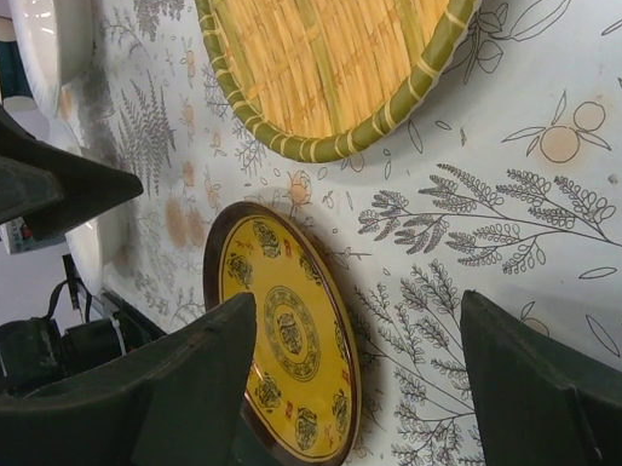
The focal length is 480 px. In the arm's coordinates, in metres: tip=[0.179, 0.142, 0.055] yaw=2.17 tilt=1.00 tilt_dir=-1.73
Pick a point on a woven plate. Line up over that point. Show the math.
Woven plate: pixel (330, 39)
Spot straight below the gripper: (447, 273)
Error right in the image ≈ -0.050 m
Error up in the image ≈ 0.085 m
Image right, in the arm's axes = (cos(yaw), sin(yaw)) = (cos(2.17), sin(2.17)) = (-0.564, 0.826)
Image up, in the arm's axes = (-sin(yaw), cos(yaw)) = (-0.826, -0.564)
Move = error right × image right + error up × image up = -0.050 × (-0.564, 0.826) + 0.085 × (-0.826, -0.564) = (-0.042, -0.089) m
New position = tip + move = (0.179, 0.142) + (-0.042, -0.089) = (0.137, 0.053) m
Distance to move = √((-0.042)² + (-0.089)²) = 0.098 m
Lined up already (within 0.02 m)? 0.098 ≥ 0.02, so no
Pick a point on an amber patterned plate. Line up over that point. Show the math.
Amber patterned plate: pixel (304, 393)
Spot straight below the gripper: (447, 273)
Error right in the image ≈ -0.094 m
Error up in the image ≈ -0.095 m
Image right, in the arm's axes = (cos(yaw), sin(yaw)) = (cos(2.17), sin(2.17)) = (-0.564, 0.826)
Image up, in the arm's axes = (-sin(yaw), cos(yaw)) = (-0.826, -0.564)
Move = error right × image right + error up × image up = -0.094 × (-0.564, 0.826) + (-0.095) × (-0.826, -0.564) = (0.131, -0.024) m
New position = tip + move = (0.179, 0.142) + (0.131, -0.024) = (0.310, 0.118) m
Distance to move = √(0.131² + (-0.024)²) = 0.133 m
Lined up already (within 0.02 m)? 0.133 ≥ 0.02, so no
